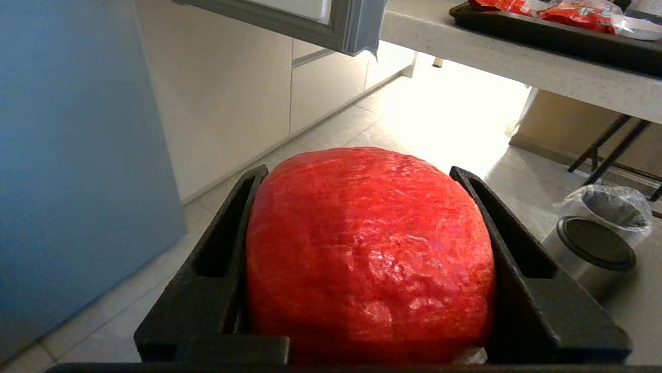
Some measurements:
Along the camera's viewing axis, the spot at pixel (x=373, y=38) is 43.9 cm out.
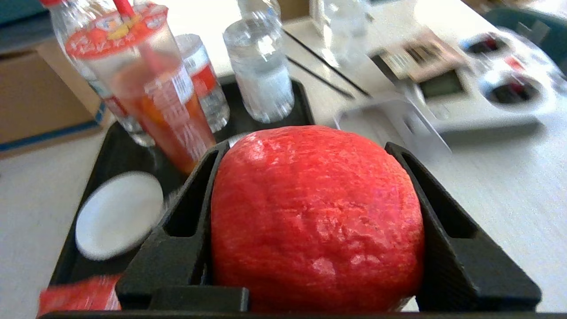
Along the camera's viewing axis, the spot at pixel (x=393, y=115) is 39.4 cm out.
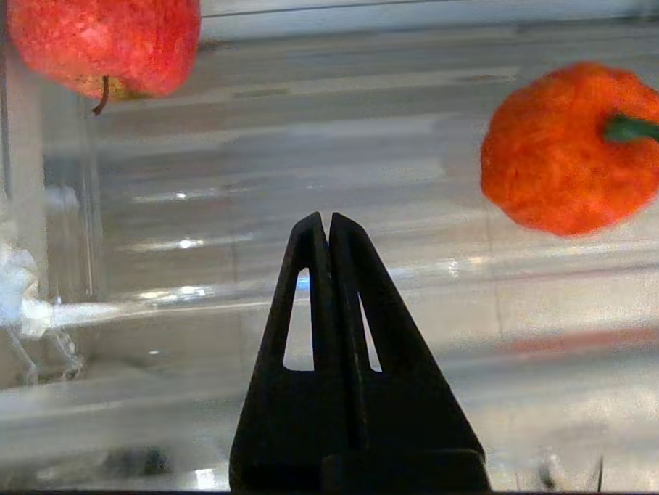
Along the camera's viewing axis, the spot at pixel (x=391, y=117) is 32.0 cm out.
